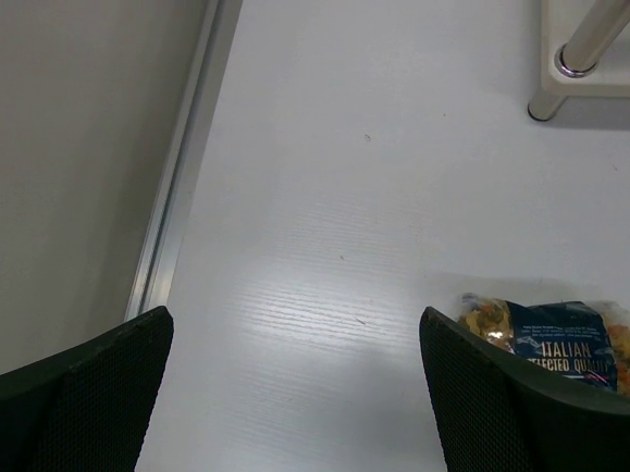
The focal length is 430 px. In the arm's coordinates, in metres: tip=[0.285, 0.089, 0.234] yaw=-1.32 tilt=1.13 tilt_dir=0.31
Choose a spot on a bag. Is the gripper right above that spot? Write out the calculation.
Bag: pixel (591, 343)
Where the gripper would land: (334, 347)
Error right in the image: about 0.174 m
Error up in the image: about -0.001 m
Image right, in the arm's axes = (cos(yaw), sin(yaw)) = (cos(-1.32), sin(-1.32)) = (0.248, -0.969)
Image up, in the arm's axes = (-sin(yaw), cos(yaw)) = (0.969, 0.248)
Move = error right * image right + error up * image up = 0.174 * (0.248, -0.969) + (-0.001) * (0.969, 0.248) = (0.042, -0.169) m
Target = tip + move = (0.285, 0.089) + (0.042, -0.169) = (0.327, -0.080) m
Length of the move = sqrt(0.042^2 + (-0.169)^2) = 0.174 m
Lined up (within 0.02 m)? 0.174 >= 0.02, so no
